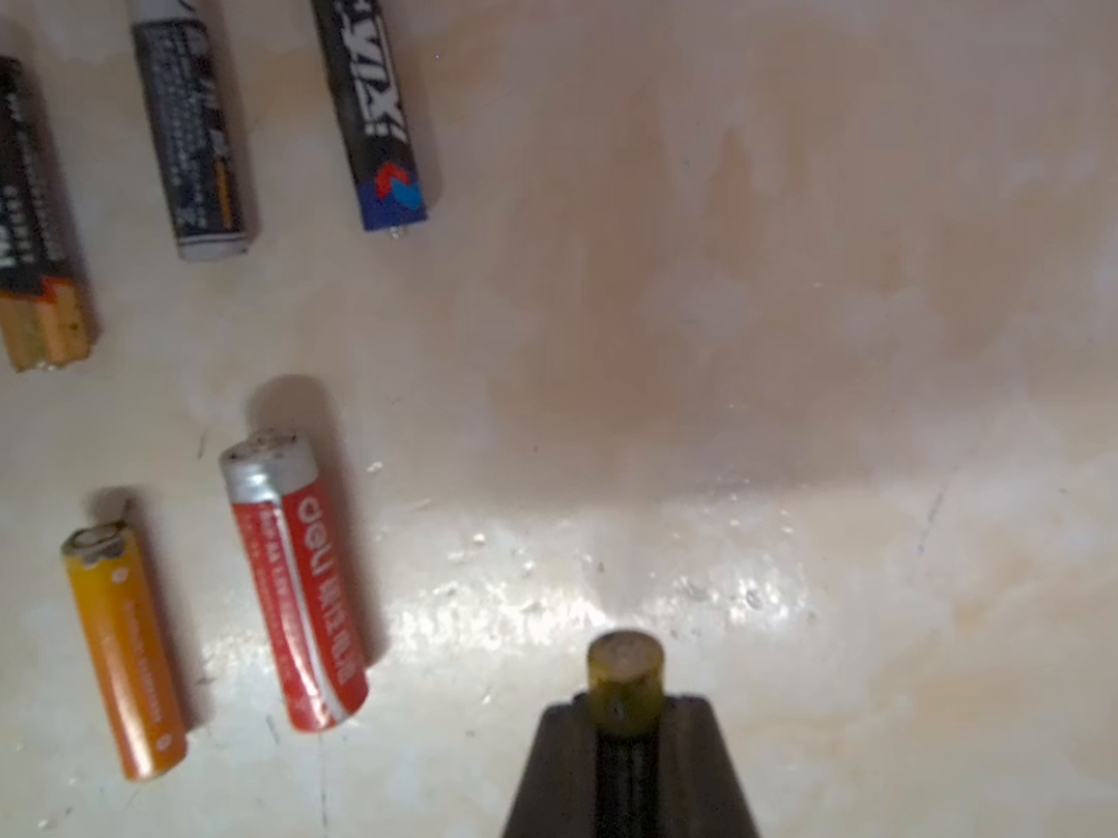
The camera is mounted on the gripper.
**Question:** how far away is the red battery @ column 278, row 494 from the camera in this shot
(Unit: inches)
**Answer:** 4.5 in

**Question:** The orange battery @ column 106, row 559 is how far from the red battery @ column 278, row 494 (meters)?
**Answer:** 0.033 m

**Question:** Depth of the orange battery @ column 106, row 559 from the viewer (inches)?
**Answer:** 4.6 in

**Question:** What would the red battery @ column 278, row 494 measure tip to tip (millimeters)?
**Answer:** 50 mm

